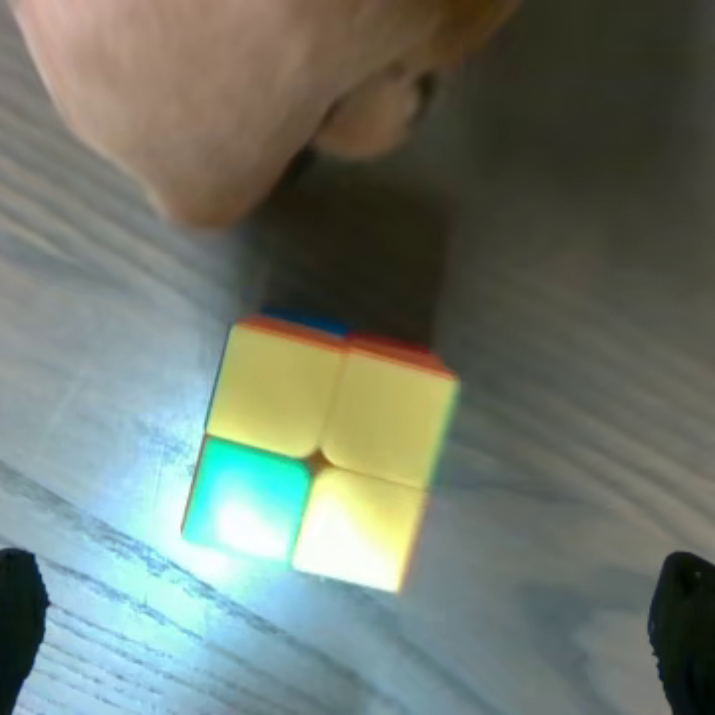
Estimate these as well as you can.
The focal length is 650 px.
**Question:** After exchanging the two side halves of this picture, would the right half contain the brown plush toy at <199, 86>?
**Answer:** yes

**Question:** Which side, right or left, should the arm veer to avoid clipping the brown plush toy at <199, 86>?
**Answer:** right

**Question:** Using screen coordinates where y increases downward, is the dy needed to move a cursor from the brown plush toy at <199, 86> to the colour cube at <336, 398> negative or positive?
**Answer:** positive

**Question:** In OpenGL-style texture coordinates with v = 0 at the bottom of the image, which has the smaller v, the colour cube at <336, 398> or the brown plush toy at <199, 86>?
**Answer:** the colour cube

